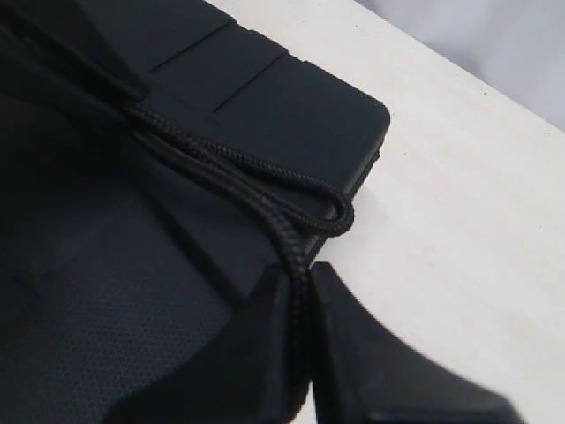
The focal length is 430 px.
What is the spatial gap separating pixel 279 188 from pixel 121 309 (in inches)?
3.03

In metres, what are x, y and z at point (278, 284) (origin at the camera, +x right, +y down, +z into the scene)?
(-0.001, 0.021, 0.101)

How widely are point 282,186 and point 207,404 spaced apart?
133 mm

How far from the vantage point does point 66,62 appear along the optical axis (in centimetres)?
12.8

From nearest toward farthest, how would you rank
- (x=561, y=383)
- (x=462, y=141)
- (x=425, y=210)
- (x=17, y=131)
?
1. (x=17, y=131)
2. (x=561, y=383)
3. (x=425, y=210)
4. (x=462, y=141)

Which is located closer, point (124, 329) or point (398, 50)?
point (124, 329)

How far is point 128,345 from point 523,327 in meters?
0.22

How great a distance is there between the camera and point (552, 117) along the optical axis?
414 millimetres

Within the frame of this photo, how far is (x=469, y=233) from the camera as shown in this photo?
29.0cm

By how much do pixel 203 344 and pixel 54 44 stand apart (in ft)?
0.33

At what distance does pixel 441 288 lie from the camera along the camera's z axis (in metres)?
0.26

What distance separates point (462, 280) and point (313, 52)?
0.23 m

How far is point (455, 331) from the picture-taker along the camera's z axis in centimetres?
23.9

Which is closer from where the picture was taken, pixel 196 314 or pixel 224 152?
pixel 196 314

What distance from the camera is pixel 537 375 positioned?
0.23 meters

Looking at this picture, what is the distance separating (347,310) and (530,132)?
0.38 metres

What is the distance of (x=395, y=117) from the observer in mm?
353

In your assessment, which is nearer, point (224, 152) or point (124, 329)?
point (124, 329)

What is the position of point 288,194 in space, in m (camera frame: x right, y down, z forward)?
(0.003, 0.000, 0.183)

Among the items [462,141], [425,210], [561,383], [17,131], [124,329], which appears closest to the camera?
[124,329]

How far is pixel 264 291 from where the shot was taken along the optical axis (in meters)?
0.10

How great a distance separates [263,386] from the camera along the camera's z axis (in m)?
0.06

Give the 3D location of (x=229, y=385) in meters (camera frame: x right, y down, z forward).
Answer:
(-0.007, 0.027, 0.061)
